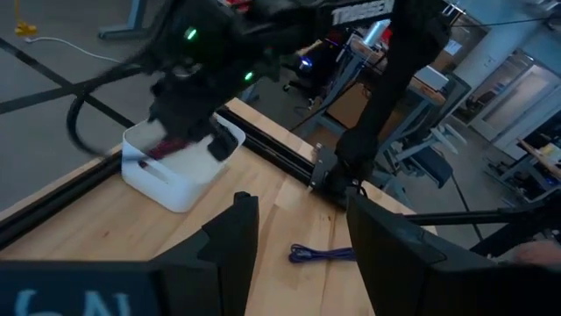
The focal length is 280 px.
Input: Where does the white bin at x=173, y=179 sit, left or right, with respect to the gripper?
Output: left
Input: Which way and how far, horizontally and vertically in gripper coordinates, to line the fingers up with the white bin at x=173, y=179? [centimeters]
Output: 16.4 centimeters left, then 10.6 centimeters down
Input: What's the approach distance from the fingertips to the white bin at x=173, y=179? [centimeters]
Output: approximately 27.0 centimeters
